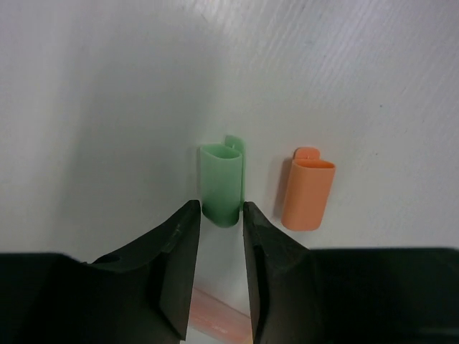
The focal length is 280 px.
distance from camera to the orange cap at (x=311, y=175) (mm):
142
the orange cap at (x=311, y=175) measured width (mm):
23
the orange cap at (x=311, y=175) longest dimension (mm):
45
